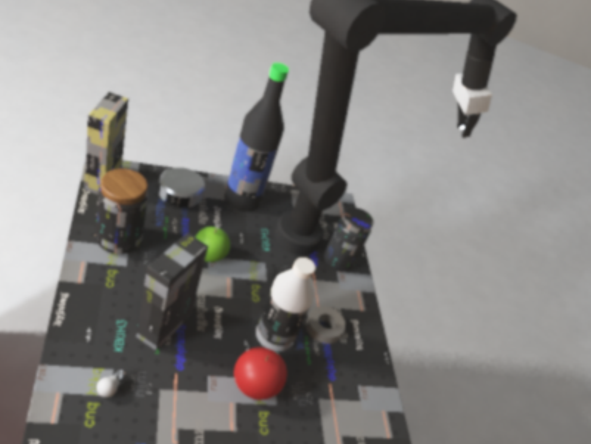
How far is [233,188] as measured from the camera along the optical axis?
118.1 centimetres

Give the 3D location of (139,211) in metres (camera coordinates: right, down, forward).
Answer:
(-0.253, -0.017, 0.991)

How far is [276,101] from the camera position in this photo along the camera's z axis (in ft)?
3.494

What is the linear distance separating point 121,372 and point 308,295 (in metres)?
0.292

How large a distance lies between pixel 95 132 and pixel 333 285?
1.637 feet

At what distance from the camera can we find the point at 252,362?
0.885 metres

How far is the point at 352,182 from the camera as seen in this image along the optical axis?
2472mm

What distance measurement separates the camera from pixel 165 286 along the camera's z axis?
0.833m

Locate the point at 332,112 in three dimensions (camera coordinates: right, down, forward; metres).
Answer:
(0.055, -0.164, 0.932)

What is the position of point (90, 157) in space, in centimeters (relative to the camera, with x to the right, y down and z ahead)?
(-36.0, -11.4, 107.8)

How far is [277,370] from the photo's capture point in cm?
88.8

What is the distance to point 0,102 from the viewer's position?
223.6 centimetres

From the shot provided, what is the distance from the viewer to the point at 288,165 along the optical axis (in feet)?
7.980

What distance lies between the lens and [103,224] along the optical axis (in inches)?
39.38
